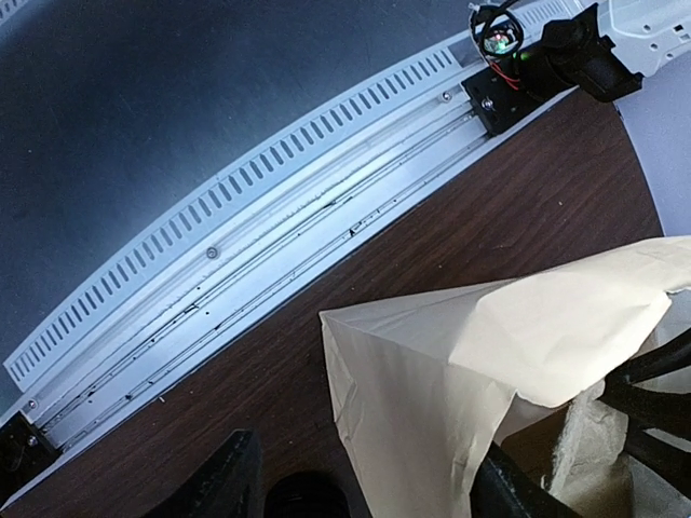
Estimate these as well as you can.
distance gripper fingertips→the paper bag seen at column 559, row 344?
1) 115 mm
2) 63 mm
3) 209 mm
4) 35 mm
2
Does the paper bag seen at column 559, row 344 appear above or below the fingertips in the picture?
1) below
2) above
2
